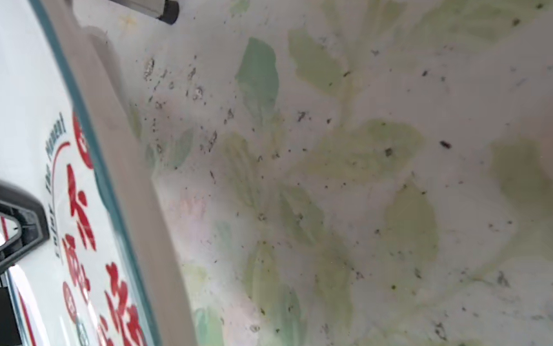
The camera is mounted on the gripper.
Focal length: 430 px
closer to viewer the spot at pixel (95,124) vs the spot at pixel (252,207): The spot at pixel (95,124).
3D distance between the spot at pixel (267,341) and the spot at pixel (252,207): 7.2 centimeters.
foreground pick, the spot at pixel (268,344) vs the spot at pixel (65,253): The spot at pixel (65,253).
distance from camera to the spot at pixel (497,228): 18.4 centimeters.
